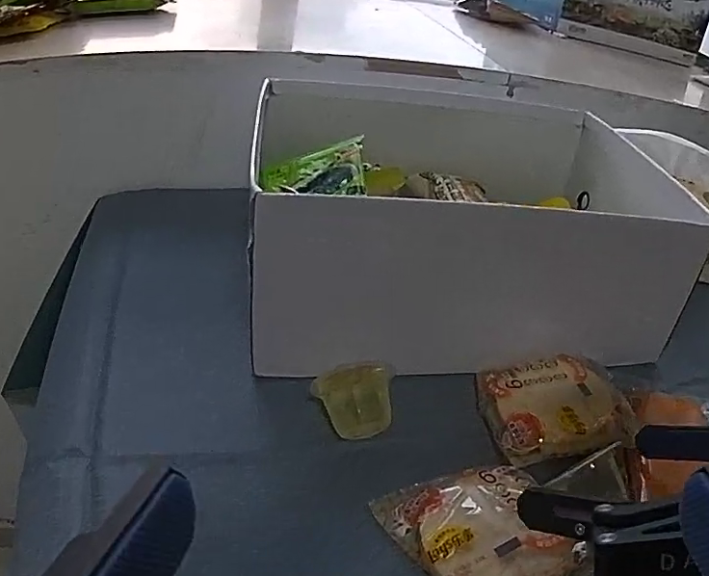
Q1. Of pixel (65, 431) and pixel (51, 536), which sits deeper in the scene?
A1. Pixel (65, 431).

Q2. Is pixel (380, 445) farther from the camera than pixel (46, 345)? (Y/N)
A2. N.

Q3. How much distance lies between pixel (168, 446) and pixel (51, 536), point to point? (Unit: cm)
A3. 8.2 centimeters.

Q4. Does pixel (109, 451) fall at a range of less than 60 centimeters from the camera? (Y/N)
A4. Y.

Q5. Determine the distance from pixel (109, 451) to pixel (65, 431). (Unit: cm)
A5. 3.2 centimeters.

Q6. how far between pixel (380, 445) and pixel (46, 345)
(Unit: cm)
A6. 43.5 centimeters.

